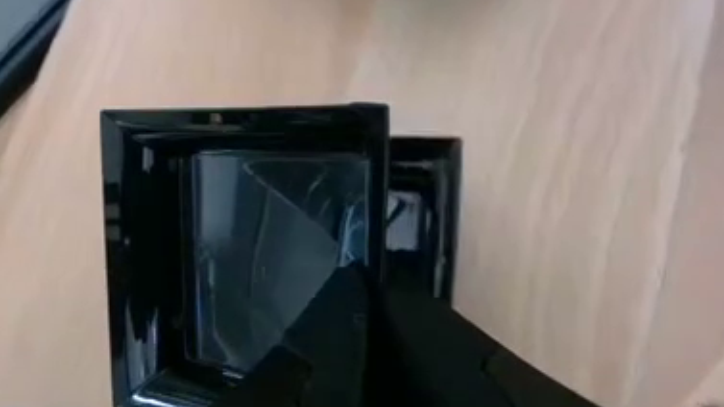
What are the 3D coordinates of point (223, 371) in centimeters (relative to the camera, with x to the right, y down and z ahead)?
(-2.9, 3.5, 12.9)

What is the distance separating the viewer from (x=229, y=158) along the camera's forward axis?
0.12 meters

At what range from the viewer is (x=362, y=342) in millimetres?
75

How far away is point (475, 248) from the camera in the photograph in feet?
0.54

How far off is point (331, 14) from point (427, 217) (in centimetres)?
9.3

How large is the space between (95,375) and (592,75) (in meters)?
0.16

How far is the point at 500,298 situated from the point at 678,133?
0.06 metres

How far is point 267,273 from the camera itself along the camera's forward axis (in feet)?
0.41

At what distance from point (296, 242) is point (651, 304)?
0.09m

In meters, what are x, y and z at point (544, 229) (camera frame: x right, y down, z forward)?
(0.046, 0.006, 0.164)

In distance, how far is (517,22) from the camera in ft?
0.60

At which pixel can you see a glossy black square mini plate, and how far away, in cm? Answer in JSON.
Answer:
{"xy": [241, 250], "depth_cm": 12.6}

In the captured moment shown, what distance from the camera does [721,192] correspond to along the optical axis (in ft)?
1.00

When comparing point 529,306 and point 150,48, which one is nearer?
point 529,306

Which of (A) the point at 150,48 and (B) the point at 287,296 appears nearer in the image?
(B) the point at 287,296

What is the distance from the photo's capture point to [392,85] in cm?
18.2

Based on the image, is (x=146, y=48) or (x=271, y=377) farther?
(x=146, y=48)

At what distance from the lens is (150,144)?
11.9 centimetres
